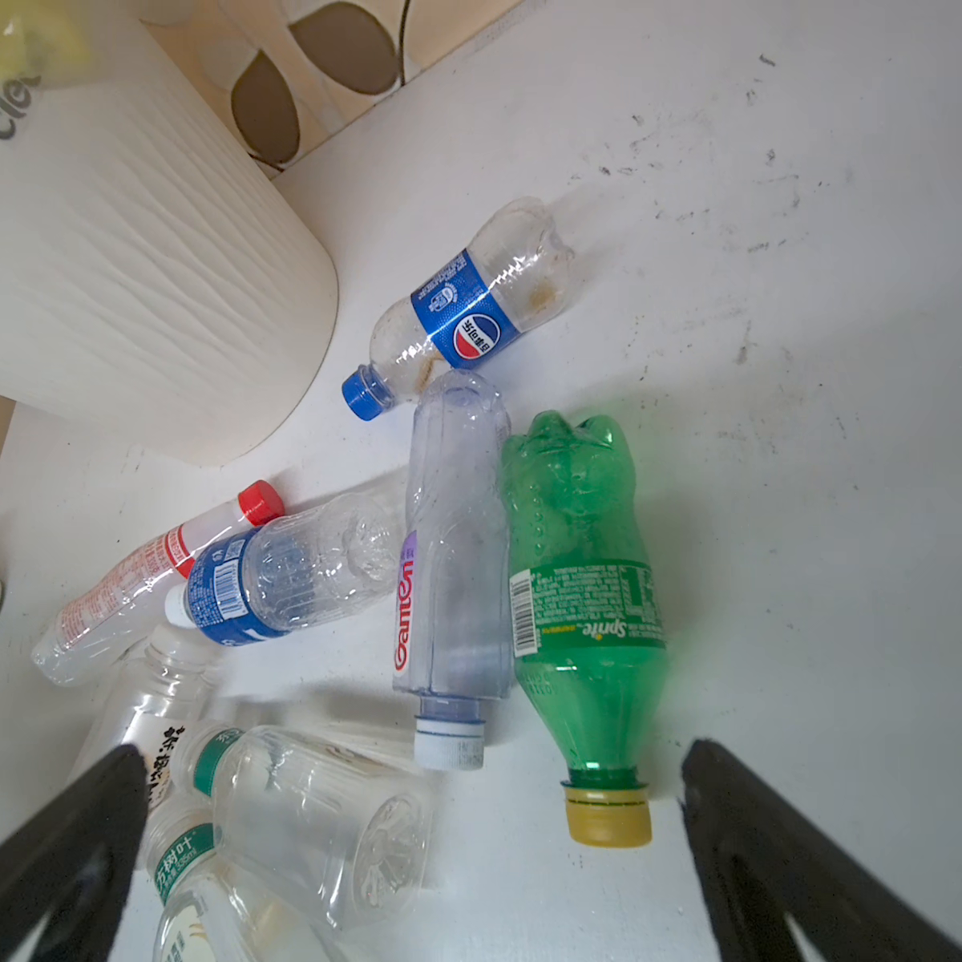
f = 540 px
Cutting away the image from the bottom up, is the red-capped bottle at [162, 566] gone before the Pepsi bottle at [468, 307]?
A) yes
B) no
A
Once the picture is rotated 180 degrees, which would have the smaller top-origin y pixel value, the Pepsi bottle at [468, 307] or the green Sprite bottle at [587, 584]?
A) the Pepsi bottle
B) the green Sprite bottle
B
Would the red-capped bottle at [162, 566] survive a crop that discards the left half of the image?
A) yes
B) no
B
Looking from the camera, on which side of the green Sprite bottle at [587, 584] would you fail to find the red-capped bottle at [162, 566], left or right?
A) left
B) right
B
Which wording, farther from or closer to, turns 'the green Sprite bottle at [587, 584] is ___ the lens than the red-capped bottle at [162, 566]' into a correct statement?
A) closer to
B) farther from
A
